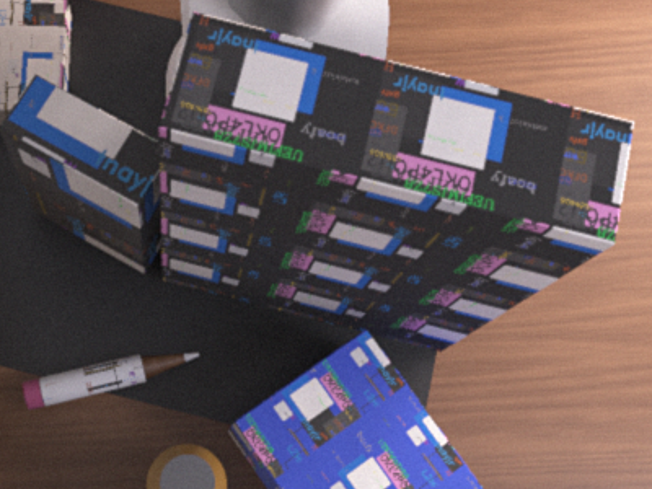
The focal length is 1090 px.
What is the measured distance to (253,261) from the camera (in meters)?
0.64

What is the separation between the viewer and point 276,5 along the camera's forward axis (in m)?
0.56

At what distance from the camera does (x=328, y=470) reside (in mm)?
664

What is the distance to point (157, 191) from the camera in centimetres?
62.1

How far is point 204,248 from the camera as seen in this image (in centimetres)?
63.7

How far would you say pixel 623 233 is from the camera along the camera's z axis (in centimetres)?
80.4

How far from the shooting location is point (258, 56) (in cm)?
47.0

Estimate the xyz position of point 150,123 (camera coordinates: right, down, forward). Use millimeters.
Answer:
(-125, -87, 775)

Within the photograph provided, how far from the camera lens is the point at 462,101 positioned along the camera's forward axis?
1.568 ft

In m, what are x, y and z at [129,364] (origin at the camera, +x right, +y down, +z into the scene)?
(-0.129, 0.079, 0.714)
